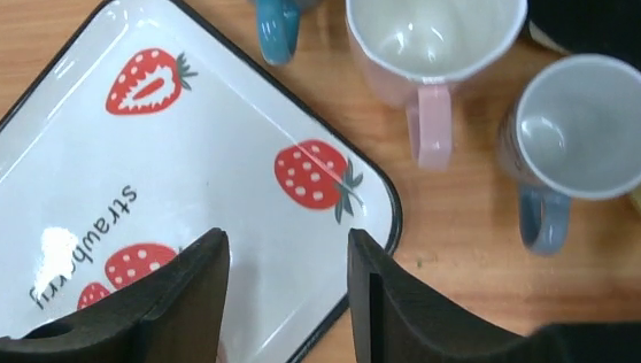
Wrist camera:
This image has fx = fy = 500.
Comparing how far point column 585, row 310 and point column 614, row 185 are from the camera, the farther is point column 585, row 310.
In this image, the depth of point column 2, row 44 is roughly 14.3 in.
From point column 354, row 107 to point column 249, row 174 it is 3.3 in.
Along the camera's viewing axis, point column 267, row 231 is 13.1 in out.
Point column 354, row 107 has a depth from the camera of 13.3 in.
